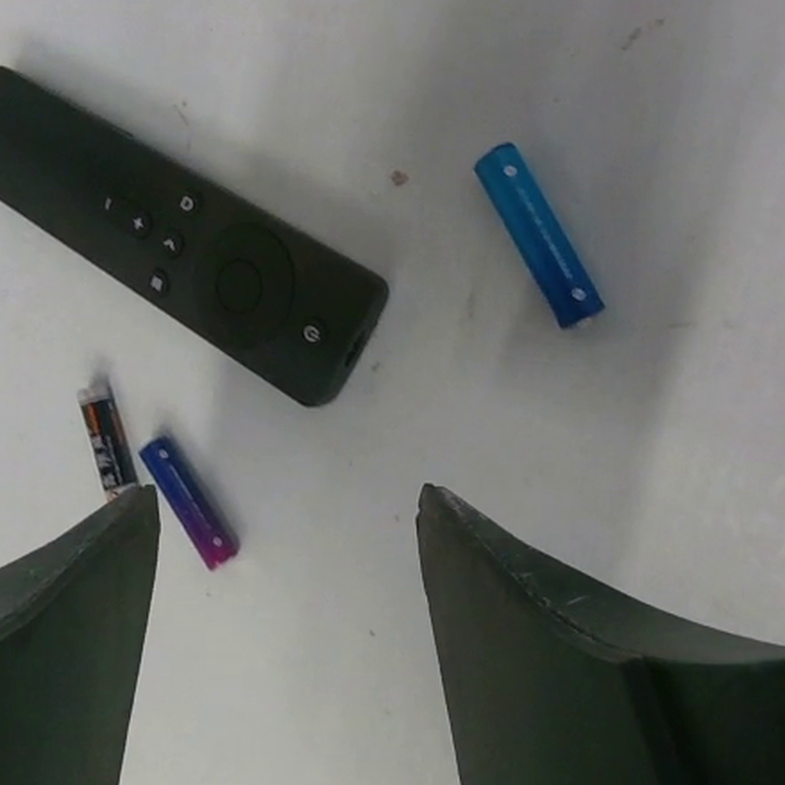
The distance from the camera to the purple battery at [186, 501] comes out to 21.1 centimetres.
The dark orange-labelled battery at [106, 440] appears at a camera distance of 22.3 centimetres.
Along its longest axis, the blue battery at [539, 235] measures 4.2 centimetres.
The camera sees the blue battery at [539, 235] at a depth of 15.2 centimetres.
